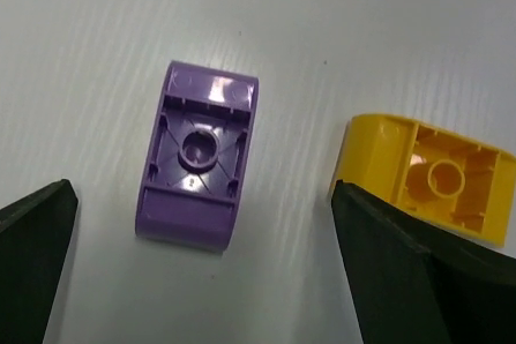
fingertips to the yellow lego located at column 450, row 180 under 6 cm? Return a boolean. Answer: false
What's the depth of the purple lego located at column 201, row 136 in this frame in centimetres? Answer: around 14.8 cm
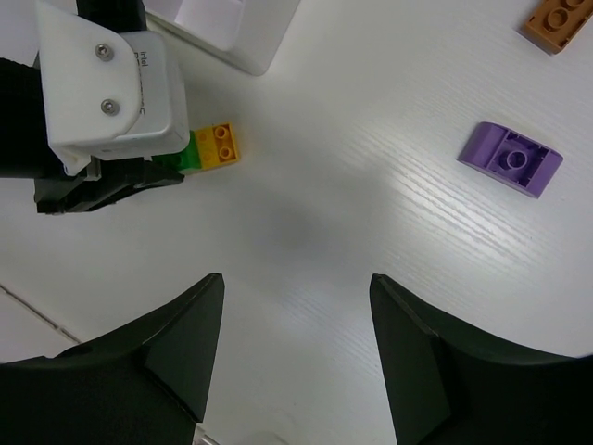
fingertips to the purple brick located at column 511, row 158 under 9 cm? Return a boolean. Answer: false
